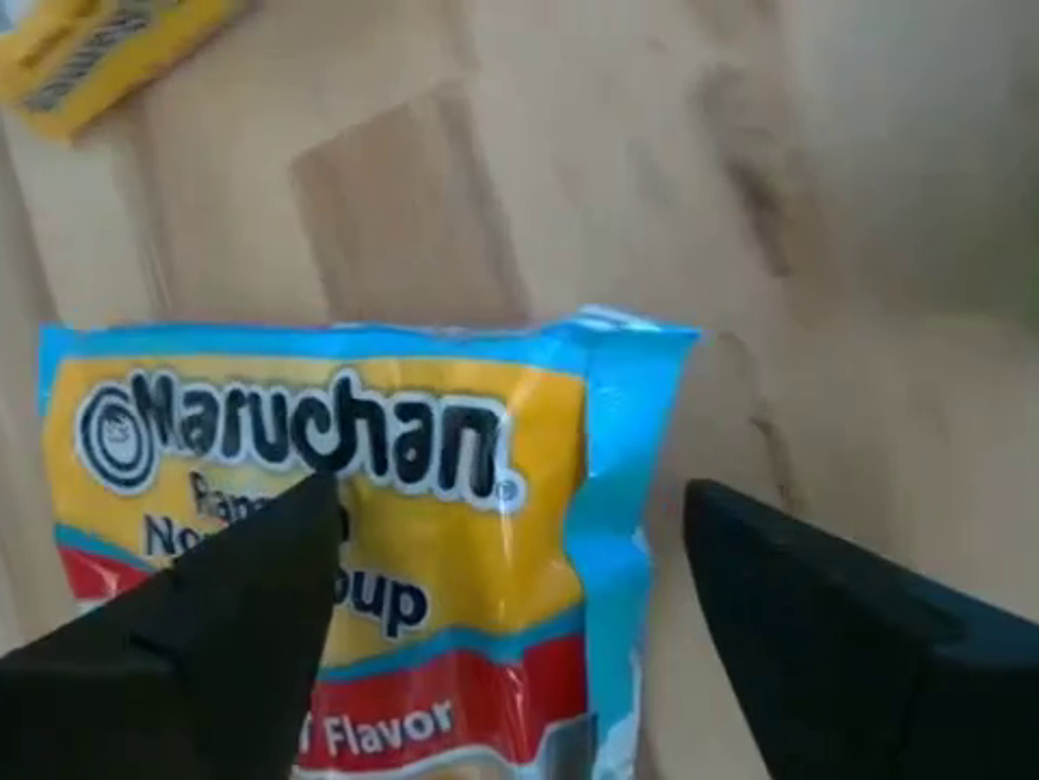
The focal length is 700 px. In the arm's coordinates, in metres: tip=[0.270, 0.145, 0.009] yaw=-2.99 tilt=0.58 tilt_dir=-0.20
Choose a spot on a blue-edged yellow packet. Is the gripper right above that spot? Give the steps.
Blue-edged yellow packet: at (362, 531)
Going straight down, the gripper lands at: (519, 509)
Gap right in the image ≈ -0.020 m
Gap up in the image ≈ -0.003 m
Image right, in the arm's axes = (cos(yaw), sin(yaw)) = (cos(-2.99), sin(-2.99)) = (-0.989, -0.151)
Image up, in the arm's axes = (-sin(yaw), cos(yaw)) = (0.151, -0.989)
Move = gap right × image right + gap up × image up = -0.020 × (-0.989, -0.151) + (-0.003) × (0.151, -0.989) = (0.019, 0.006) m
New position = tip + move = (0.270, 0.145) + (0.019, 0.006) = (0.289, 0.151) m
Distance to move = √(0.019² + 0.006²) = 0.01992 m
Lined up (within 0.02 m)? 0.01992 < 0.02, so yes
